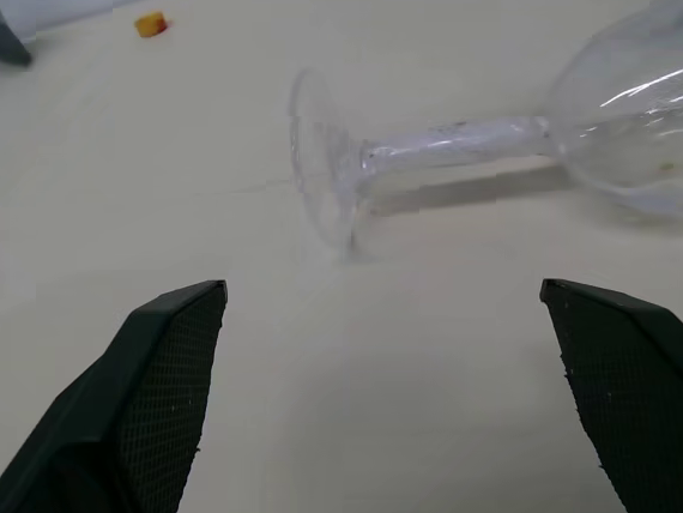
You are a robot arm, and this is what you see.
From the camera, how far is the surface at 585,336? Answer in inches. That's 3.4in.
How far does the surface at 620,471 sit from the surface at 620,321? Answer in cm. Just about 2.4cm.
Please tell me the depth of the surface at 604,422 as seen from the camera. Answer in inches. It's about 3.2in away.
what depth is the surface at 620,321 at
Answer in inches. It's roughly 3.0in from the lens.
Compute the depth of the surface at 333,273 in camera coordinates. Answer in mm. Estimated at 198mm.
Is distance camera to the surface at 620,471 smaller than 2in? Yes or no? no
